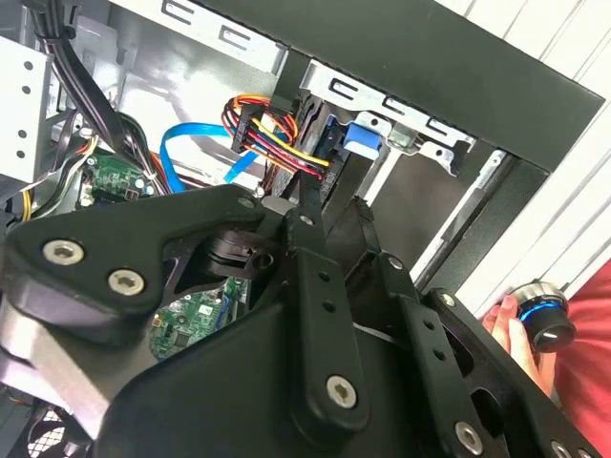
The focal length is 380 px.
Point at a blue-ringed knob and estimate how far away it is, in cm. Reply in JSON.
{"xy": [542, 316], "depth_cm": 40.7}
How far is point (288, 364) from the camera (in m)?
0.07
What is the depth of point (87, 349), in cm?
6.4
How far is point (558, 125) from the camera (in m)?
0.16
